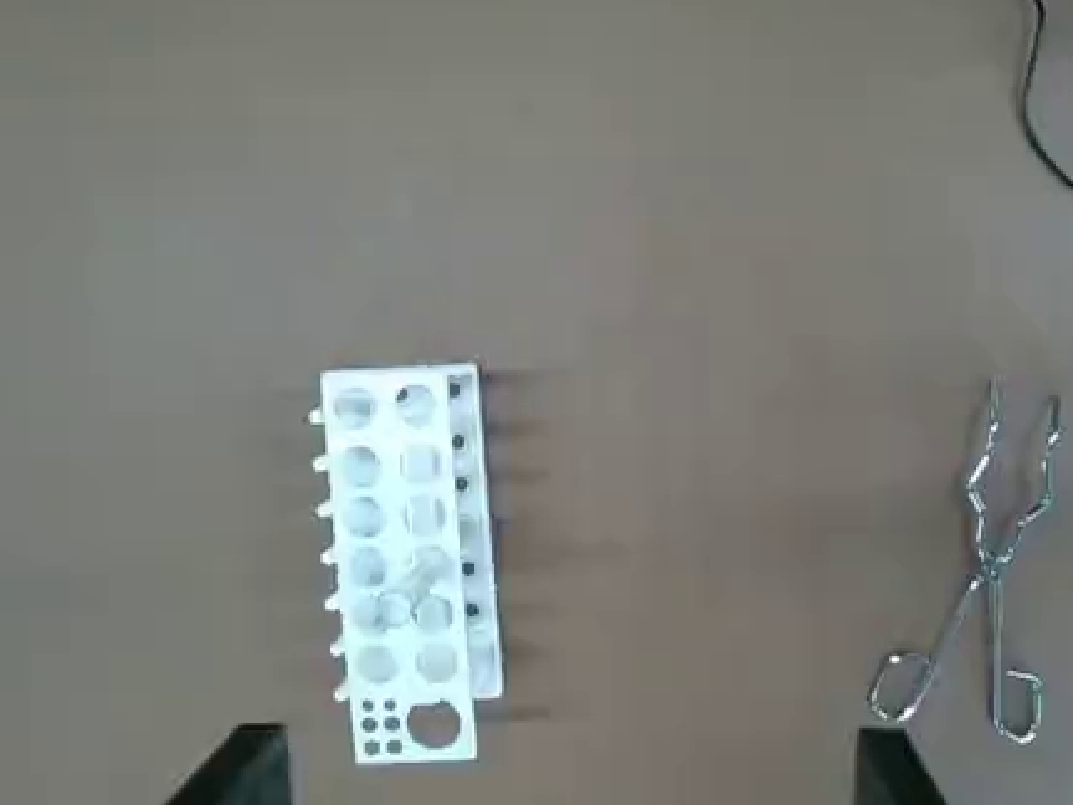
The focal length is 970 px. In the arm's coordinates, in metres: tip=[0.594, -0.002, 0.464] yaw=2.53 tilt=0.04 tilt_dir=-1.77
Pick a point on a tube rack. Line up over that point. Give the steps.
Tube rack: pixel (406, 560)
Where the gripper would land: (642, 445)
Error right in the picture ≈ -0.129 m
Error up in the picture ≈ -0.054 m
Picture right, in the arm's axes = (cos(yaw), sin(yaw)) = (cos(2.53), sin(2.53)) = (-0.819, 0.574)
Picture up, in the arm's axes = (-sin(yaw), cos(yaw)) = (-0.574, -0.819)
Move = error right × picture right + error up × picture up = -0.129 × (-0.819, 0.574) + (-0.054) × (-0.574, -0.819) = (0.137, -0.030) m
Target = tip + move = (0.594, -0.002) + (0.137, -0.030) = (0.731, -0.032) m
Distance to move = √(0.137² + (-0.030)²) = 0.140 m
Already lined up (within 0.02 m)? 0.140 ≥ 0.02, so no
